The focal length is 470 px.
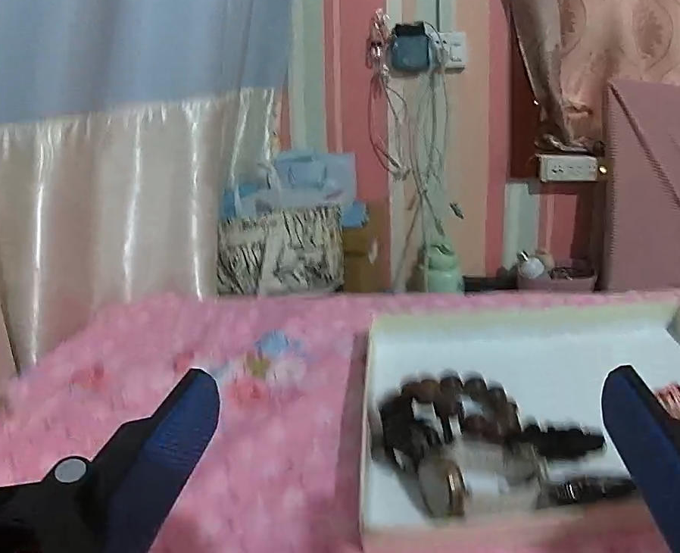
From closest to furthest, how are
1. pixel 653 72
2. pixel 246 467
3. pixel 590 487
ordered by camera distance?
1. pixel 590 487
2. pixel 246 467
3. pixel 653 72

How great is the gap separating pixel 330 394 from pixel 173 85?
17.30 inches

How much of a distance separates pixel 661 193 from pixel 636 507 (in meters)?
0.970

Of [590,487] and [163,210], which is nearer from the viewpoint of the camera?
[590,487]

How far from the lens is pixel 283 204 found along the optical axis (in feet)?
3.403

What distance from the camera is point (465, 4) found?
3.059ft

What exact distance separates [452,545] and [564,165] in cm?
100.4

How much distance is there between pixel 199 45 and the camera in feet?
1.808

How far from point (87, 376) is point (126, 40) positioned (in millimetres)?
389

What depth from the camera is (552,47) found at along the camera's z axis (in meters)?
0.882

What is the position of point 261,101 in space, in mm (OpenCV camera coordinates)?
(-201, -422, 1078)

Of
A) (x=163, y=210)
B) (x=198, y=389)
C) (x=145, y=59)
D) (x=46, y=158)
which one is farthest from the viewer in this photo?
(x=163, y=210)

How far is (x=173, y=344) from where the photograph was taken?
44.9cm

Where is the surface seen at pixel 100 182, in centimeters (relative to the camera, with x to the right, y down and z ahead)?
(-29.7, -10.8, 51.1)

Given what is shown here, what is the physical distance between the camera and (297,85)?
42.45 inches

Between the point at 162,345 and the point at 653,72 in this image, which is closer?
the point at 162,345

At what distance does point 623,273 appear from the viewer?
0.964 metres

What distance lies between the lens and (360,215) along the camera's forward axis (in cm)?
98.7

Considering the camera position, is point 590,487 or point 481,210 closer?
point 590,487

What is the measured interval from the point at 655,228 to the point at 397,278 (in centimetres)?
67.6

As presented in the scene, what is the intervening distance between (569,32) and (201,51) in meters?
0.857

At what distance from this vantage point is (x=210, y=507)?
271mm

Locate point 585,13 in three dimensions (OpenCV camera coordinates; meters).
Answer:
(0.565, -0.622, 0.862)
